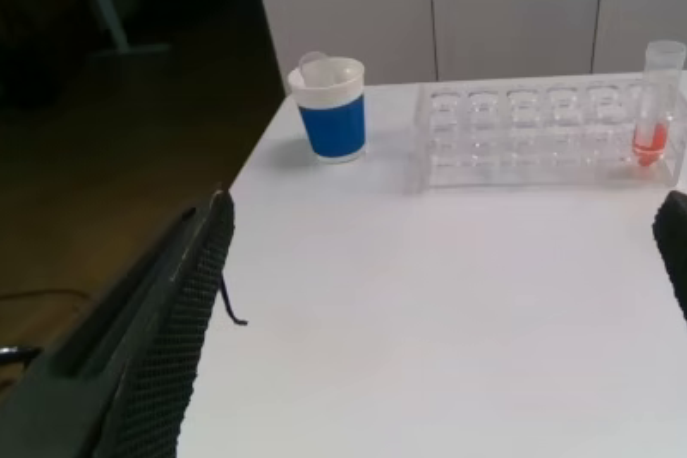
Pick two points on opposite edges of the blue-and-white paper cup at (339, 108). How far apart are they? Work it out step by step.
Real size ≈ 6.5 cm
Edges: (303, 121), (363, 101)
Size in the image = √((363 - 303)² + (121 - 101)²) = 63 px
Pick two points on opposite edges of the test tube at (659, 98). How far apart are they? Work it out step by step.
Real size ≈ 10.6 cm
Edges: (649, 164), (668, 41)
Size in the image = √((668 - 649)² + (164 - 41)²) = 124 px
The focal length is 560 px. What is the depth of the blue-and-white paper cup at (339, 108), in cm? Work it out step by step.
Depth = focal length · real size / size in the image = 560 · 6.5 / 63 = 57.8 cm
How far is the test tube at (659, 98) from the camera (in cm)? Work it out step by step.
Depth = focal length · real size / size in the image = 560 · 10.6 / 124 = 47.9 cm
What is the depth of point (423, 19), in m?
1.366
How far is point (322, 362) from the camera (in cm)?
39.2
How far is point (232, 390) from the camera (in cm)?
38.3
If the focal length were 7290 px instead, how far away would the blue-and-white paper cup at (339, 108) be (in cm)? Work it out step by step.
Depth = focal length · real size / size in the image = 7290 · 6.5 / 63 = 752.1 cm
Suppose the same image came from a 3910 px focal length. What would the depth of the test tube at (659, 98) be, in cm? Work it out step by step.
Depth = focal length · real size / size in the image = 3910 · 10.6 / 124 = 334.2 cm
